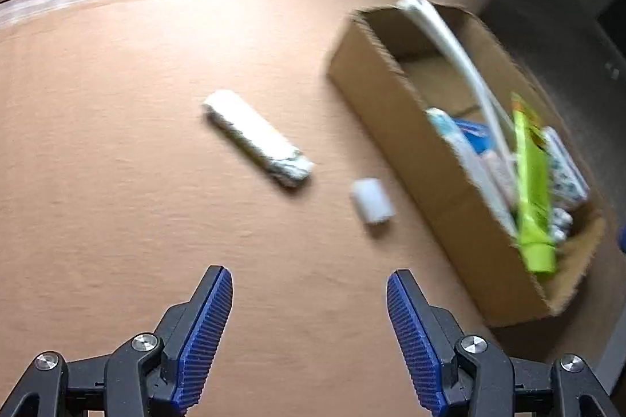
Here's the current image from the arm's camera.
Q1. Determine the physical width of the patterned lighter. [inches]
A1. 1.0 inches.

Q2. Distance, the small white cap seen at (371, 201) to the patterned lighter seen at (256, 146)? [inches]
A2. 3.2 inches.

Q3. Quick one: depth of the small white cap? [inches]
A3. 9.0 inches.

